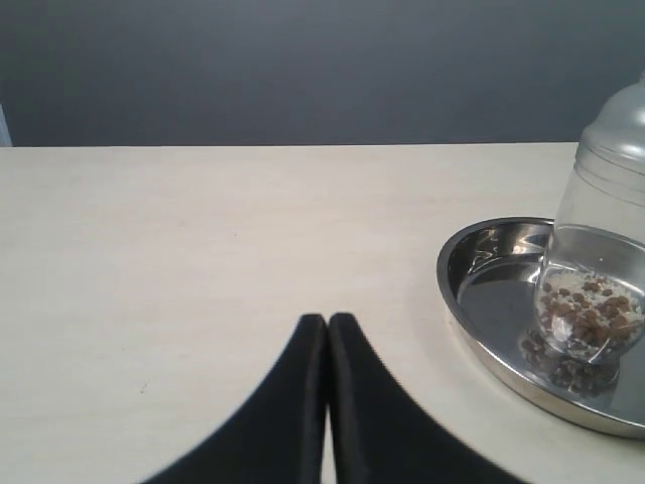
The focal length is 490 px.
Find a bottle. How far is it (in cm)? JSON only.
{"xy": [590, 287], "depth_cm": 34.6}
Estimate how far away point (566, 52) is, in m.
1.018
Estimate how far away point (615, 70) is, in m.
1.058
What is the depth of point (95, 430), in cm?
30.5
